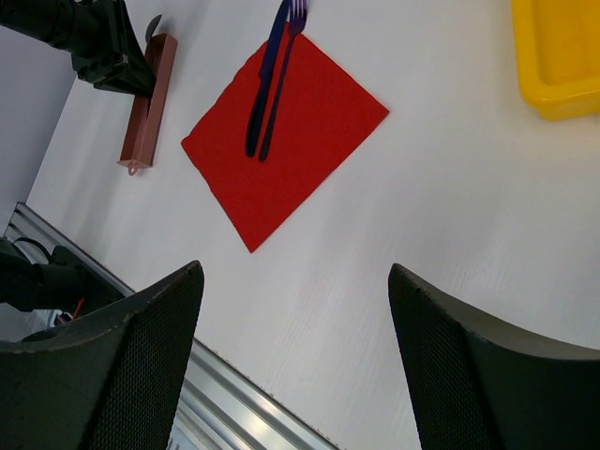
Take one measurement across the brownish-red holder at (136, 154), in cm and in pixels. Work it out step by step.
Real size ≈ 20.9 cm
Edge pixels: (132, 174), (166, 34)
Size in pixels = √((166 − 132)² + (174 − 34)²) = 144 px
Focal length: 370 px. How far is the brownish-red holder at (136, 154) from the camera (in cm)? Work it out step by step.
Distance = focal length × real size ÷ size in pixels = 370 × 20.9 ÷ 144 = 53.7 cm
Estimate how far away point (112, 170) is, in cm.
56.8
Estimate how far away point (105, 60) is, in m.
0.45
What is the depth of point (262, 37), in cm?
44.7
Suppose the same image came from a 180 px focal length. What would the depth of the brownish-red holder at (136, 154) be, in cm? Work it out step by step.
Distance = focal length × real size ÷ size in pixels = 180 × 20.9 ÷ 144 = 26.1 cm
